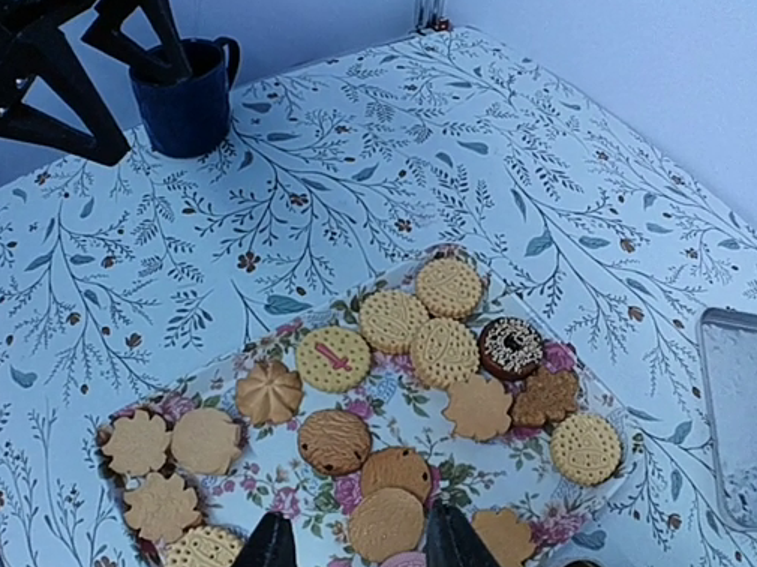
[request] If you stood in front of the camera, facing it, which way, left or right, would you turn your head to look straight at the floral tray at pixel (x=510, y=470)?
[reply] left
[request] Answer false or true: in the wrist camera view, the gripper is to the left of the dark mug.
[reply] false
